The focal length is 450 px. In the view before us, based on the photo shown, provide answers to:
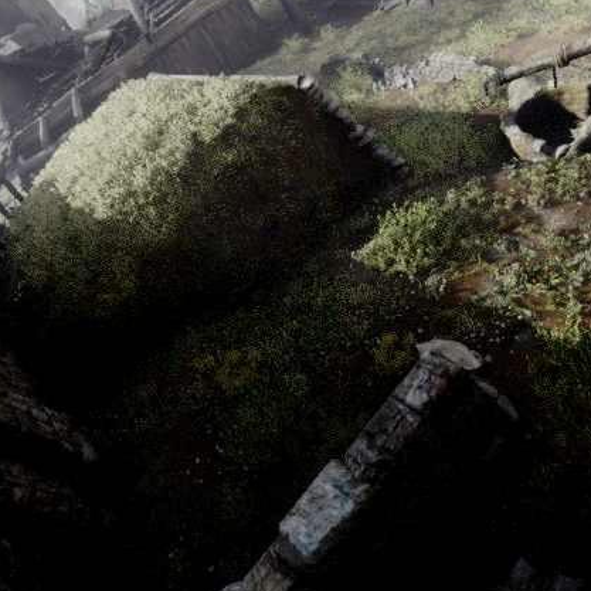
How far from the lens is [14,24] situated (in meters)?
45.1

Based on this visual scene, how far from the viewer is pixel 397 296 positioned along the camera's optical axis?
7.93 meters

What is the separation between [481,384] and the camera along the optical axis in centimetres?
461

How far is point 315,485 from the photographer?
3.83m

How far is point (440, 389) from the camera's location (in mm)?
3869

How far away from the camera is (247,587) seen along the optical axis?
141 inches

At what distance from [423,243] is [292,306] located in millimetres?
2715

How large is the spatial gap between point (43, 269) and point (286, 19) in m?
25.9

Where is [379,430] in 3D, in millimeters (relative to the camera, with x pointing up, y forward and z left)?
(-1190, 3887, -737)

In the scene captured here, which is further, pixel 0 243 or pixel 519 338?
pixel 0 243

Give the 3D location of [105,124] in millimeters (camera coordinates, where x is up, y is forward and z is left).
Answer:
(4640, 12911, 5182)

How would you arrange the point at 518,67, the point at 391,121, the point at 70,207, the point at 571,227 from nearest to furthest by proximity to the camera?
1. the point at 571,227
2. the point at 518,67
3. the point at 70,207
4. the point at 391,121

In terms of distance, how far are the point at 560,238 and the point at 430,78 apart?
937cm

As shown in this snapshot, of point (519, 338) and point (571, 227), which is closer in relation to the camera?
point (519, 338)

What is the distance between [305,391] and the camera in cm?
703

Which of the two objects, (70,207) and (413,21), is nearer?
(70,207)

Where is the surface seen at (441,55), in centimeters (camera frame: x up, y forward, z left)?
(711, 1405, -439)

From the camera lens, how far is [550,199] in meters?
8.59

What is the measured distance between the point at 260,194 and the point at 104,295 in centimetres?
369

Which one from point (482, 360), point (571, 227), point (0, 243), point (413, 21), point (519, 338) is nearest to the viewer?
point (482, 360)

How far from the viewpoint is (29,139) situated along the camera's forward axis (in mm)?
25134

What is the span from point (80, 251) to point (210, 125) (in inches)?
148

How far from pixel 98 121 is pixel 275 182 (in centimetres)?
658
